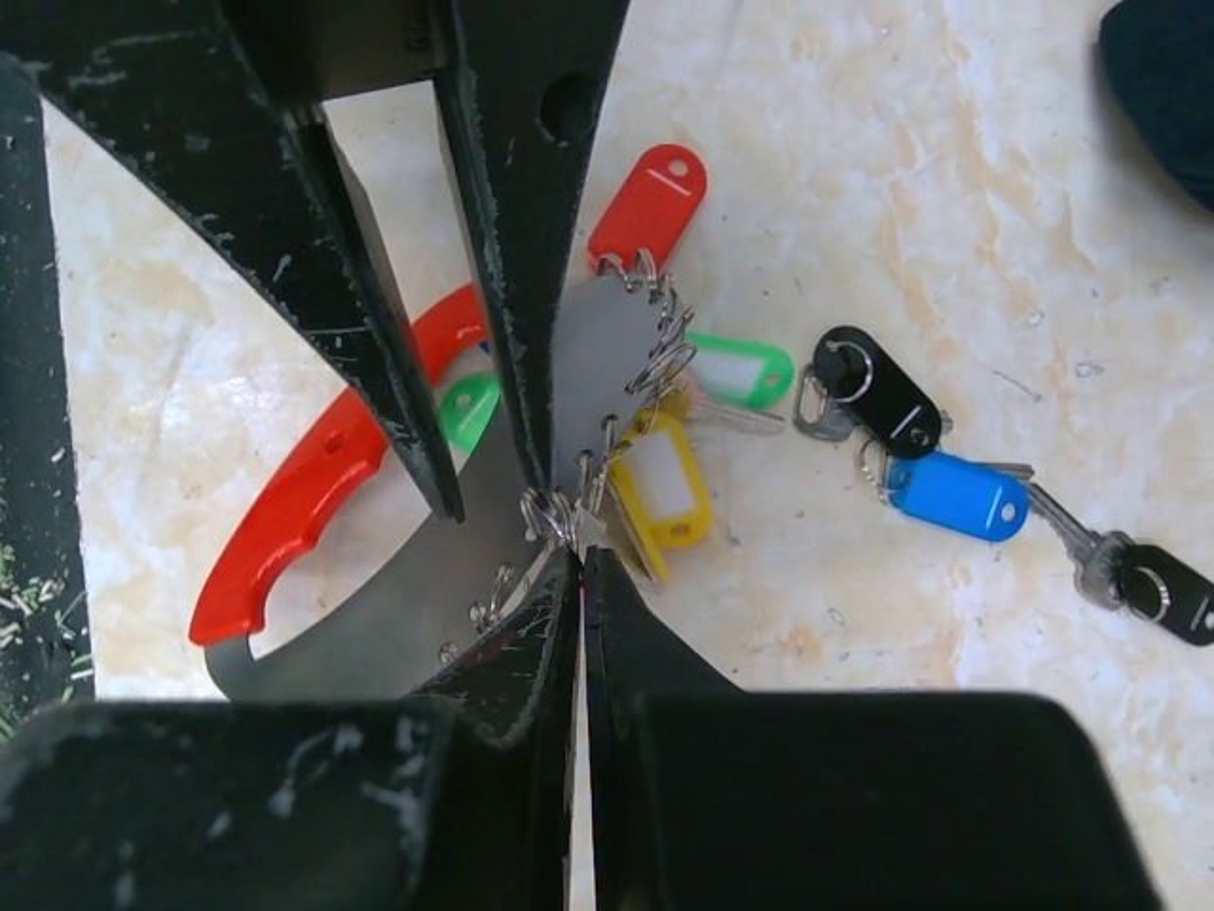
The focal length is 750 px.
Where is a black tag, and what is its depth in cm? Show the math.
Location: (858, 374)
Opposite edges: (821, 339), (933, 450)
Apparent size = √((933 - 821)² + (450 - 339)²) = 158 px
Actual size ≈ 4.9 cm
Distance = focal length · actual size / apparent size = 750 · 4.9 / 158 = 23.3 cm
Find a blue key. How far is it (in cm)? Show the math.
Location: (958, 494)
Opposite edges: (947, 526), (968, 463)
Apparent size = √((968 - 947)² + (526 - 463)²) = 66 px
Actual size ≈ 2.1 cm
Distance = focal length · actual size / apparent size = 750 · 2.1 / 66 = 23.9 cm
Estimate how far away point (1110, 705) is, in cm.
24.9
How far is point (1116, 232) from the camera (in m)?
0.241
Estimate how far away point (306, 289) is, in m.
0.096
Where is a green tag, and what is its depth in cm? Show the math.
Location: (748, 374)
Opposite edges: (733, 403), (743, 341)
Apparent size = √((743 - 733)² + (403 - 341)²) = 63 px
Actual size ≈ 1.9 cm
Distance = focal length · actual size / apparent size = 750 · 1.9 / 63 = 22.6 cm
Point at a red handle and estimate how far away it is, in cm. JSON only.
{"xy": [338, 454], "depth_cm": 18.8}
